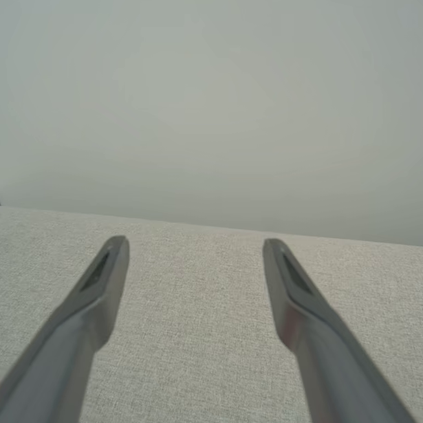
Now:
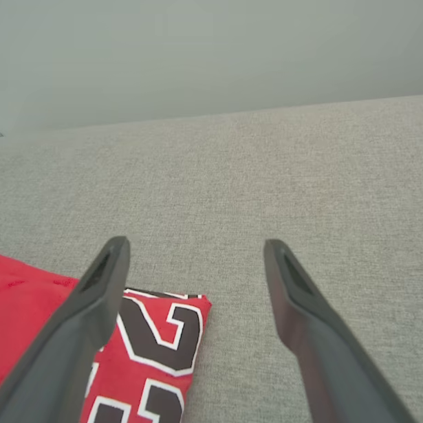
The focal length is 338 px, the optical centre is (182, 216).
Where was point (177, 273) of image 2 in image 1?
[135, 417]
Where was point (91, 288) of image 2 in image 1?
on the gripper
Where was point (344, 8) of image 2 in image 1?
[325, 150]
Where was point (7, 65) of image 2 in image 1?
[14, 133]
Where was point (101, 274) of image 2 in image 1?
on the gripper
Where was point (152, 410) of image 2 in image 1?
out of view
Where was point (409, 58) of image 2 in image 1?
[378, 199]
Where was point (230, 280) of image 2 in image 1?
out of view
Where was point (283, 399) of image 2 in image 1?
out of view
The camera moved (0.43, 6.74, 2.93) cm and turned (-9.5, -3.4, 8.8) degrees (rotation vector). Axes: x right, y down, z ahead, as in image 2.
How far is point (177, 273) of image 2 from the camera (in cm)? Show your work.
Match in image 1: (135, 417)
Lens distortion: small
Corrected for the turn = (135, 417) rotated by (9.5, 3.4, -8.8) degrees = (183, 350)
Parallax in y = 350 - 273 = 77 px
Pixels from centre = 350 - 216 = 134 px
Depth = (focal length * move down - pixels from centre * move ahead) / parallax = (338 * 6.74 - 134 * 2.93) / 77 = (2278.12 - 392.62) / 77 = 1885.5 / 77 = 24.5 cm
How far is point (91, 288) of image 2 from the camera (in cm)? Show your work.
Match in image 1: it moves with the camera, so can't triangulate
Estimated depth: about 8.5 cm
